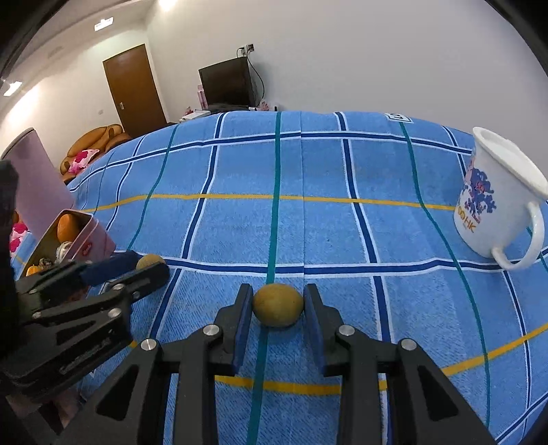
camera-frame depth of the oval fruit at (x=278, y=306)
4.3 inches.
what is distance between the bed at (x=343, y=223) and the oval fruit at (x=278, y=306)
3.8 inches.
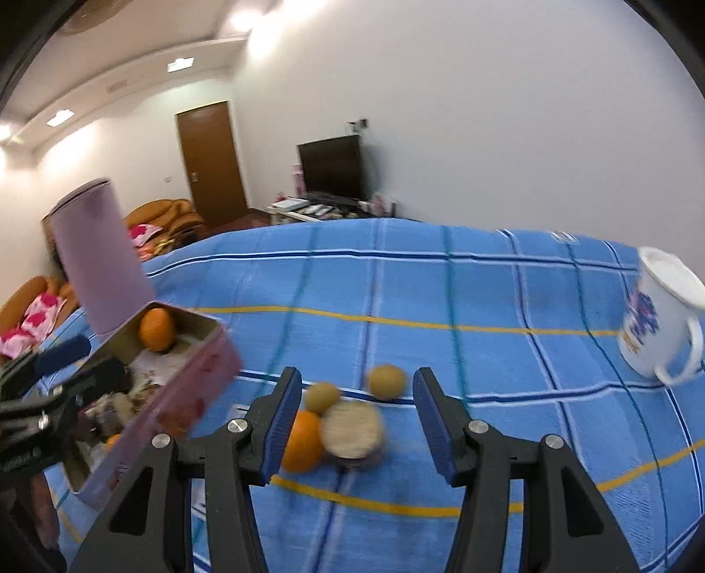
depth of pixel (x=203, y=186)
134.1 inches.
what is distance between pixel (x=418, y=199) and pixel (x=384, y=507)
61.3 inches.
